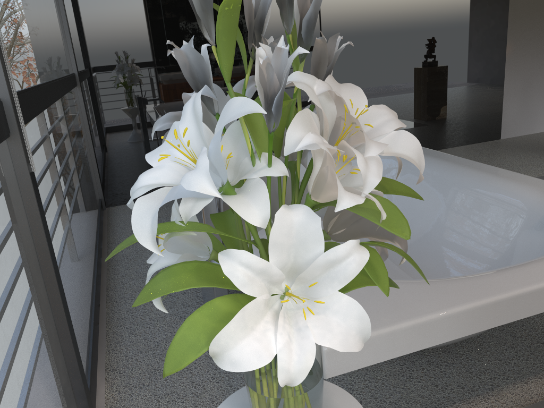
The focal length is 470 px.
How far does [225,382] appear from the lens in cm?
171

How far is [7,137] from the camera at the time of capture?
1.11m

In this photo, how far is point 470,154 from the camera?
449 centimetres

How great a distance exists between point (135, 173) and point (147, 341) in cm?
214

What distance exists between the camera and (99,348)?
6.51 ft

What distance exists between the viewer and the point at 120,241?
10.3ft

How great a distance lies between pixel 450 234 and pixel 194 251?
1785 mm

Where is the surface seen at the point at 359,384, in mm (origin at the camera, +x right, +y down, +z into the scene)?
(304, 645, 1637)

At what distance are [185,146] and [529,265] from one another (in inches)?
43.3

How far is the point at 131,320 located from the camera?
2.17m

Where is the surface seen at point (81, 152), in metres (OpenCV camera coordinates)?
(-1.65, -0.41, 4.08)

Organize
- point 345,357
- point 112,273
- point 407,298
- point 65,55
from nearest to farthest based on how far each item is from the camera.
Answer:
point 345,357 → point 407,298 → point 112,273 → point 65,55

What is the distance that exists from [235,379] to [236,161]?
1285 mm

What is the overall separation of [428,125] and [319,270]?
14.5 ft

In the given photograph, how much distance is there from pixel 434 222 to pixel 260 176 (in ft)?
6.30

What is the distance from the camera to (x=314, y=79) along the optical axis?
24.4 inches

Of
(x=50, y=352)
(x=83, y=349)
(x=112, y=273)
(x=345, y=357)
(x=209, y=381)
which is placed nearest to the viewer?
(x=345, y=357)

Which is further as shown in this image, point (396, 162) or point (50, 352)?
point (396, 162)

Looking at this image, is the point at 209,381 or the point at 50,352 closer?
the point at 209,381

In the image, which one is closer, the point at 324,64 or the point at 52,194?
the point at 324,64

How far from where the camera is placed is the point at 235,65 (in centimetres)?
390

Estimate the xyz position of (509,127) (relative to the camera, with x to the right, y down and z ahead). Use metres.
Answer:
(2.50, -0.75, 4.97)

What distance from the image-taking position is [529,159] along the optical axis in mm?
4140
